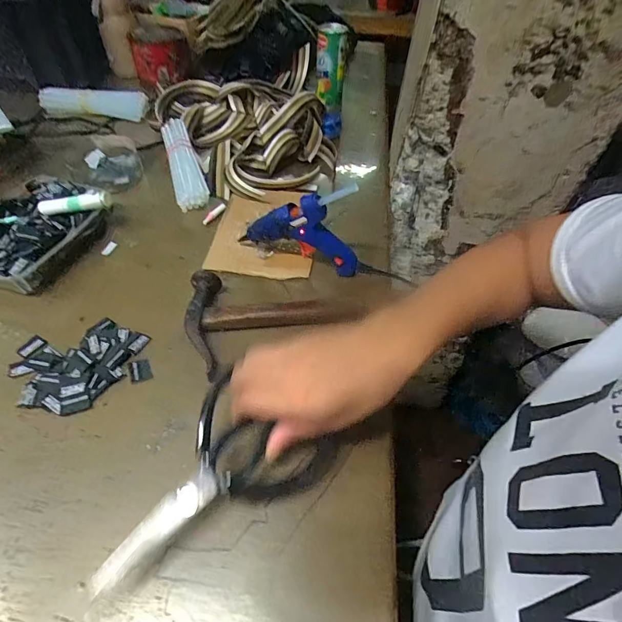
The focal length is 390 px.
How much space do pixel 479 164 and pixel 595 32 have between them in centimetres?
14.3

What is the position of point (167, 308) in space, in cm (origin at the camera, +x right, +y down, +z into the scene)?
(-15.8, -0.3, 42.7)

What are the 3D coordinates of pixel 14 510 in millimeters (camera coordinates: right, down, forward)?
(-225, 151, 295)

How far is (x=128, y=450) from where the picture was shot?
0.326m

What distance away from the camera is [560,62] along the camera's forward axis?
36.7cm

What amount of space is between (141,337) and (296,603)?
0.889 feet

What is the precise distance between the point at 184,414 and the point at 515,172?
445 mm

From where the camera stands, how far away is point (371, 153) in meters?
0.822

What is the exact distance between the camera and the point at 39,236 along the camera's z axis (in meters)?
0.442

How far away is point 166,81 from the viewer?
0.797 meters

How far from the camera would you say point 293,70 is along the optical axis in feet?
2.625

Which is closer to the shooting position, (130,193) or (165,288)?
(165,288)

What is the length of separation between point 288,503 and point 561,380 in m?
0.213

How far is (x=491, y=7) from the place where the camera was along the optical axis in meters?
0.318

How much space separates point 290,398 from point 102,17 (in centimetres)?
89.1

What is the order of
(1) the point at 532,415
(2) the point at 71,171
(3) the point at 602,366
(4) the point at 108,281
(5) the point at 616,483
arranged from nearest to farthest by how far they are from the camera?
(5) the point at 616,483
(3) the point at 602,366
(1) the point at 532,415
(4) the point at 108,281
(2) the point at 71,171

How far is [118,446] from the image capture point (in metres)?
0.328

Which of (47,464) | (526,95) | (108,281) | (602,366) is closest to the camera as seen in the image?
(602,366)

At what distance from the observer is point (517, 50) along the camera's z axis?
36.1cm

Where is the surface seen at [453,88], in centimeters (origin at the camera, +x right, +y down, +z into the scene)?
(14.7, -22.9, 40.0)

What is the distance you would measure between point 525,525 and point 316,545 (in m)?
0.154

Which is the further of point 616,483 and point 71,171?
point 71,171

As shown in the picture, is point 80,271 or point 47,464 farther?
point 80,271
